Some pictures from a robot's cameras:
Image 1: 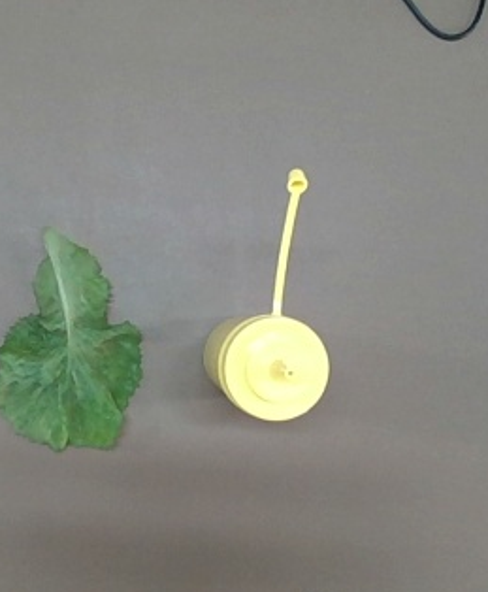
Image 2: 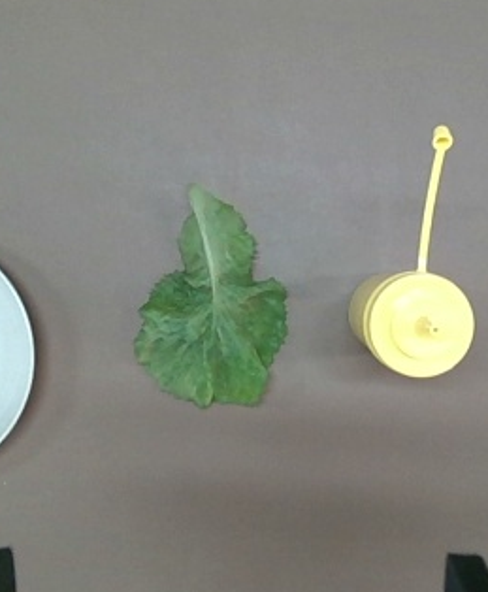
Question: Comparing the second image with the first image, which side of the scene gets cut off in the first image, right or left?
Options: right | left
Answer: left

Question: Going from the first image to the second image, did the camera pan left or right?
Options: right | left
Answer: left

